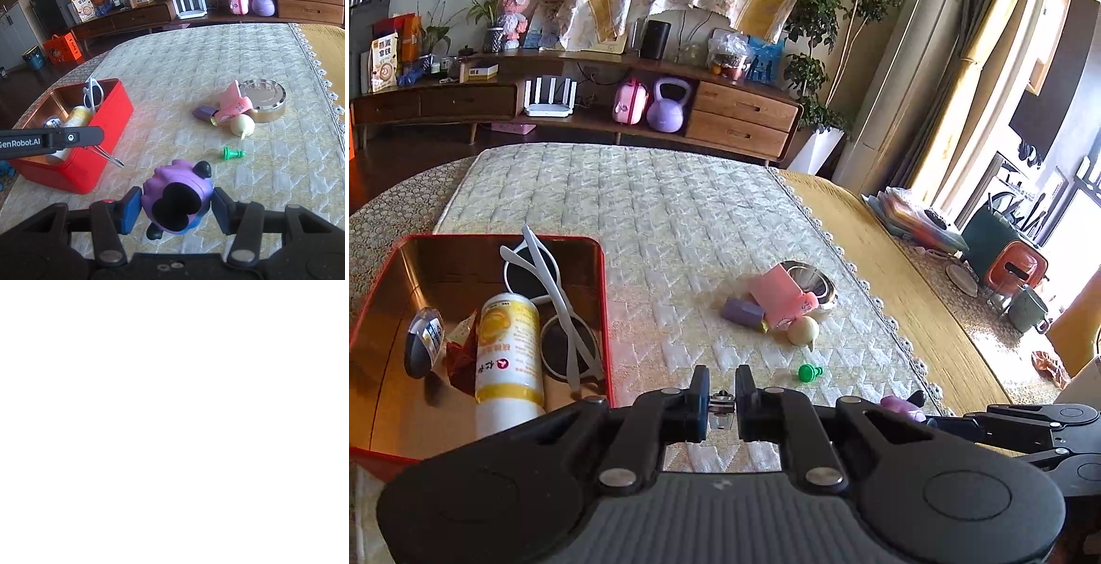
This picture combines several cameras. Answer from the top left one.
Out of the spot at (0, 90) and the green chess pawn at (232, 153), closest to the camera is the green chess pawn at (232, 153).
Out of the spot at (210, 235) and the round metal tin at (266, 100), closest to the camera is the spot at (210, 235).
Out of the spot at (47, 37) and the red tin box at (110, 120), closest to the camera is the red tin box at (110, 120).
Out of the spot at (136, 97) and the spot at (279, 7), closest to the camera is the spot at (136, 97).
